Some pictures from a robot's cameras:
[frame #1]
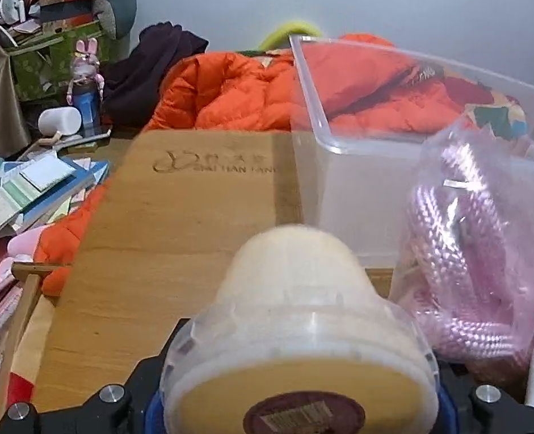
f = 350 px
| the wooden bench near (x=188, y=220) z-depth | 19 centimeters |
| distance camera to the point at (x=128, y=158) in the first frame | 23 centimeters |
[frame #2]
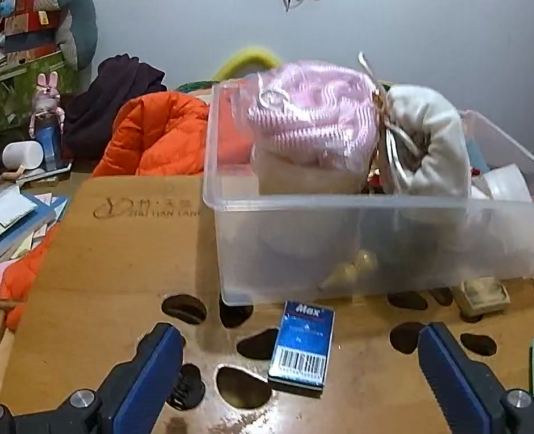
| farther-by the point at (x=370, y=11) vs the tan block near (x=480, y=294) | 131 centimeters |
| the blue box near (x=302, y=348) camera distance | 16 centimeters |
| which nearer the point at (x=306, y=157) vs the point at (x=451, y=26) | the point at (x=306, y=157) |
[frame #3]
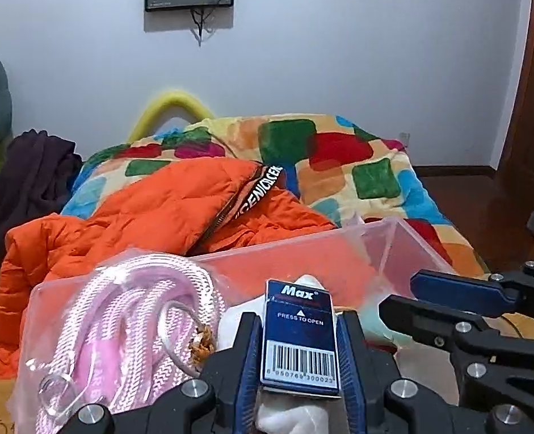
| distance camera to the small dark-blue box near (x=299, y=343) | 11 centimeters |
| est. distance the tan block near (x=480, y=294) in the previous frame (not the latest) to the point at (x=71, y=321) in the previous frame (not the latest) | 25 centimeters |
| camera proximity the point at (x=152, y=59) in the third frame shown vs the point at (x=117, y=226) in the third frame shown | the point at (x=117, y=226) in the third frame shown |
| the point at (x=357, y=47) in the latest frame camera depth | 162 centimeters |
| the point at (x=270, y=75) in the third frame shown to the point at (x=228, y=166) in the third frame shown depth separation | 122 centimeters |
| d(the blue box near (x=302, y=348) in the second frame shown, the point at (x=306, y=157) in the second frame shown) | 9 centimeters |
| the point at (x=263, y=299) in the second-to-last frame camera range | 19 centimeters |
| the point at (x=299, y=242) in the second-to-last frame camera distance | 16 centimeters |
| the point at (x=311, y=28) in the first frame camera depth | 156 centimeters |
